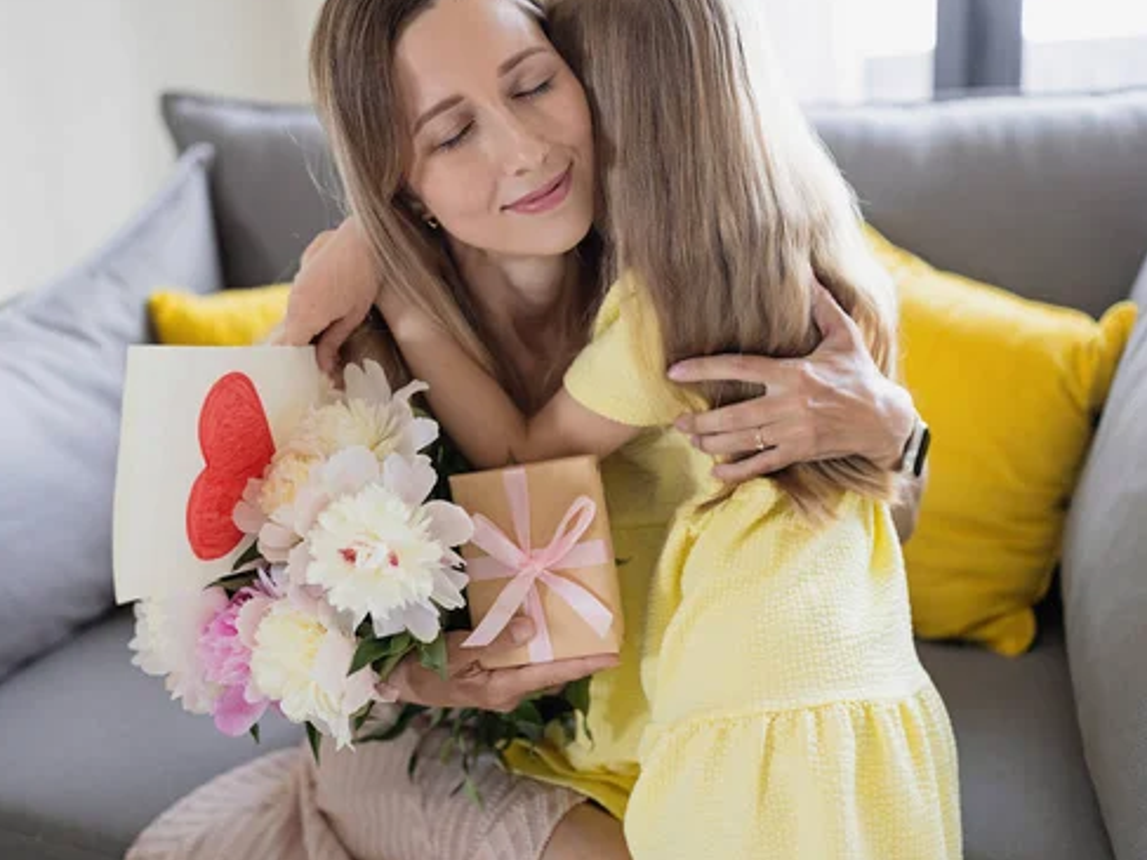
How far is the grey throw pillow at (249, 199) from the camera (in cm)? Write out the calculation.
Opposite edges: (203, 94), (272, 283)
Actual size ≈ 28.5 cm
Size in the image = √((272 − 203)² + (283 − 94)²) = 201 px
Focal length ≈ 1260 px
Distance from the camera = focal length × actual size / size in the image = 1260 × 28.5 / 201 = 178.7 cm
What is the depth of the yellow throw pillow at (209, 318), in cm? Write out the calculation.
Opposite edges: (148, 318), (285, 311)
Actual size ≈ 17.7 cm
Size in the image = √((285 − 148)² + (318 − 311)²) = 137 px
Distance from the camera = focal length × actual size / size in the image = 1260 × 17.7 / 137 = 162.8 cm
